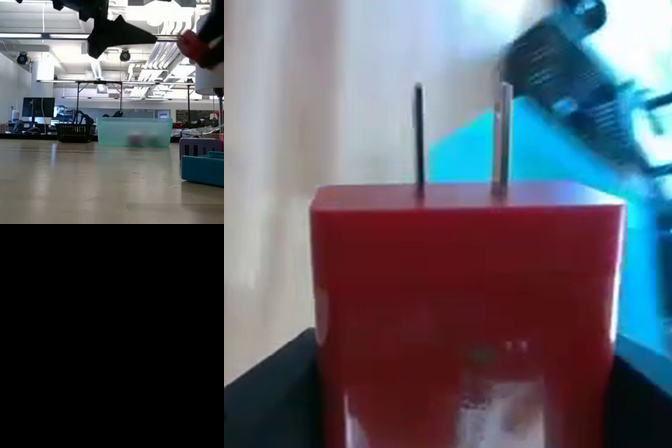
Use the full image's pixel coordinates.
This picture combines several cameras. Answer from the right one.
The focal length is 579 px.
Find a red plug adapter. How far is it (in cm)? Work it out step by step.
Pixel: (470, 356)
Edges: (316, 331), (615, 312)
Size in the image = sqrt((615 - 316)^2 + (331 - 312)^2) = 300 px
True size: about 4.4 cm
Depth = focal length * true size / size in the image = 579 * 4.4 / 300 = 8.5 cm
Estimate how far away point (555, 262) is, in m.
0.08
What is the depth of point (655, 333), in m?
0.50
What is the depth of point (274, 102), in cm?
28.6
